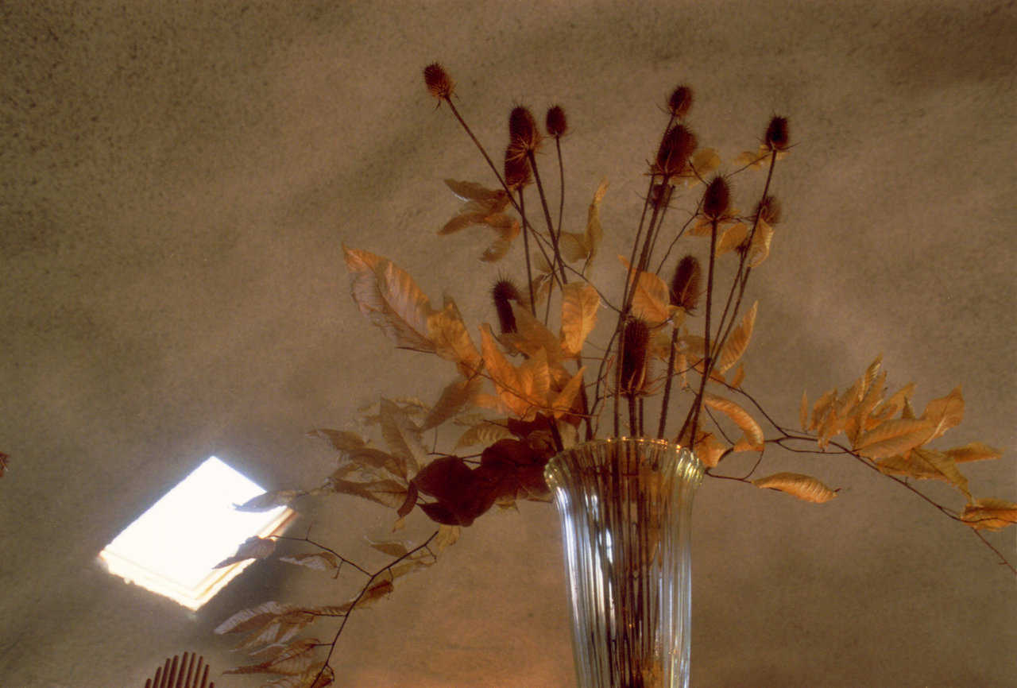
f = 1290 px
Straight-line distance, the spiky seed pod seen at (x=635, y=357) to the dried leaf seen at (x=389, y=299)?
About 9.2 inches
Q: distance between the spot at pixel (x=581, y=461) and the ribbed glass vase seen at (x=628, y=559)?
About 3.9 inches
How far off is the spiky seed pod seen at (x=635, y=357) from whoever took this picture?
About 46.4 inches
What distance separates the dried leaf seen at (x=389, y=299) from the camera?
About 44.0 inches
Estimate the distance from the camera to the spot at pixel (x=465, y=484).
About 46.2 inches
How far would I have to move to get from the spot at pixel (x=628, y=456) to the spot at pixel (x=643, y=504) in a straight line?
About 1.8 inches
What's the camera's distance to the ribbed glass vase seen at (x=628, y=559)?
About 44.9 inches
